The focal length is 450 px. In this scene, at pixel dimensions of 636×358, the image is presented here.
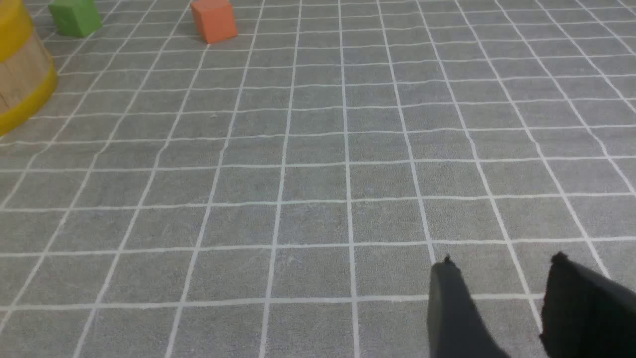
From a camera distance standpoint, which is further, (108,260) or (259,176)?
(259,176)

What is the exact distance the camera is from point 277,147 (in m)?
0.349

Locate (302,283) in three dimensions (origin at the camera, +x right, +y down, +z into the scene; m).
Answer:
(-0.014, 0.054, 0.255)

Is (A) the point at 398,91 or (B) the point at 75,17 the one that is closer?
(A) the point at 398,91

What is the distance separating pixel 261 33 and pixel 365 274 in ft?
1.130

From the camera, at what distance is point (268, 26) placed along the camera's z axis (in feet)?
1.692

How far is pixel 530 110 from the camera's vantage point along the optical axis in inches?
14.45

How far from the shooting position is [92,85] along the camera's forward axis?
44.0 cm

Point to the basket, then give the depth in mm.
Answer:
(22, 74), 387 mm

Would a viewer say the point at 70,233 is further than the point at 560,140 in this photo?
No

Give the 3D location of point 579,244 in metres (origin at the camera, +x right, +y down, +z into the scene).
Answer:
(0.148, 0.034, 0.267)

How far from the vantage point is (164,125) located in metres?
0.383

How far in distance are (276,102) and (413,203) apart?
0.546 feet

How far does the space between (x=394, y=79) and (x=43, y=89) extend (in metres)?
0.320

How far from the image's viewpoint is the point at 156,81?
440 millimetres

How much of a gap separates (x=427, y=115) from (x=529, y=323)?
0.189m

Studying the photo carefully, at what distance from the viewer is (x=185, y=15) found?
0.556 metres

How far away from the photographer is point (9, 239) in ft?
0.983
